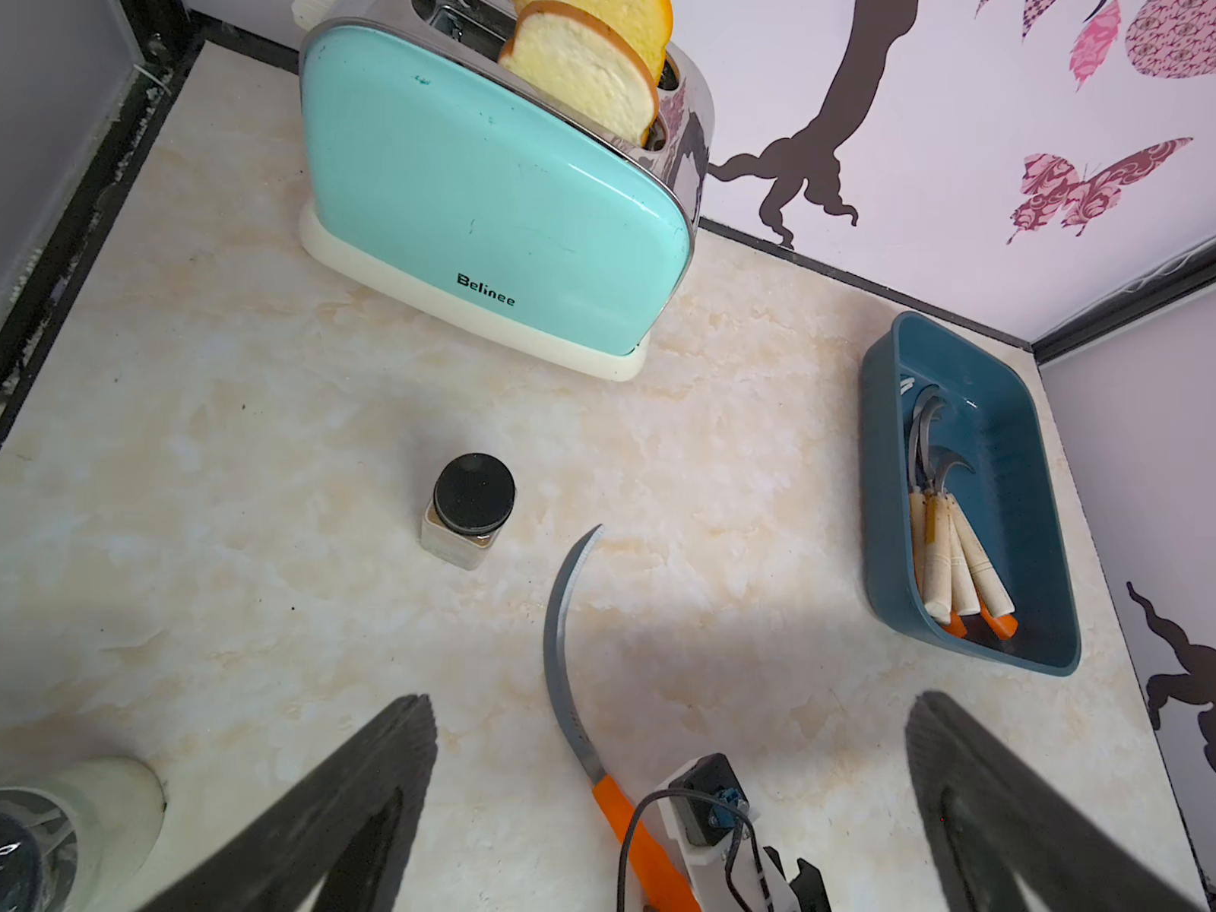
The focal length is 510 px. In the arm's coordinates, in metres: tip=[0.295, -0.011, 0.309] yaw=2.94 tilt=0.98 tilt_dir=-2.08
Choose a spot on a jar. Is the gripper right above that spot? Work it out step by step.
Jar: pixel (474, 492)
Where the gripper would land: (482, 704)
Gap right in the image: about -0.030 m
Gap up in the image: about 0.099 m
Image right, in the arm's axes = (cos(yaw), sin(yaw)) = (cos(2.94), sin(2.94)) = (-0.980, 0.200)
Image up, in the arm's axes = (-sin(yaw), cos(yaw)) = (-0.200, -0.980)
Move = gap right * image right + gap up * image up = -0.030 * (-0.980, 0.200) + 0.099 * (-0.200, -0.980) = (0.010, -0.103) m
Goal = tip + move = (0.295, -0.011) + (0.010, -0.103) = (0.305, -0.114) m
Distance to move = sqrt(0.010^2 + (-0.103)^2) = 0.103 m
Lined up (within 0.02 m)? 0.103 >= 0.02, so no
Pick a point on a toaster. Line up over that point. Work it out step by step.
Toaster: pixel (485, 207)
Where the gripper would land: (482, 704)
Gap right in the image: about -0.051 m
Gap up in the image: about 0.256 m
Image right, in the arm's axes = (cos(yaw), sin(yaw)) = (cos(2.94), sin(2.94)) = (-0.980, 0.200)
Image up, in the arm's axes = (-sin(yaw), cos(yaw)) = (-0.200, -0.980)
Move = gap right * image right + gap up * image up = -0.051 * (-0.980, 0.200) + 0.256 * (-0.200, -0.980) = (-0.001, -0.261) m
Goal = tip + move = (0.295, -0.011) + (-0.001, -0.261) = (0.294, -0.272) m
Distance to move = sqrt((-0.001)^2 + (-0.261)^2) = 0.261 m
Lined up before moving (within 0.02 m)? 0.261 >= 0.02, so no
